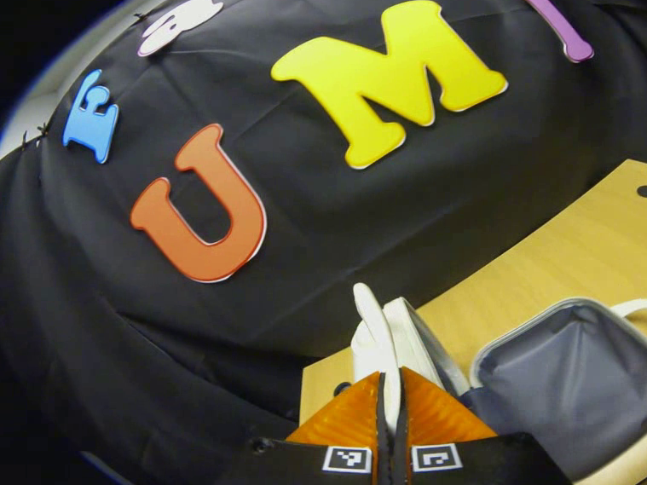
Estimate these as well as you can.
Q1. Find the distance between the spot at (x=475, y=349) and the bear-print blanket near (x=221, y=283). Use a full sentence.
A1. I'd need a view that shows the bear-print blanket, and this one doesn't.

Q2. Distance between the spot at (x=486, y=66) and the wooden tabletop near (x=600, y=245) please
Tell me briefly.
A2. About 0.461 meters, straight-line.

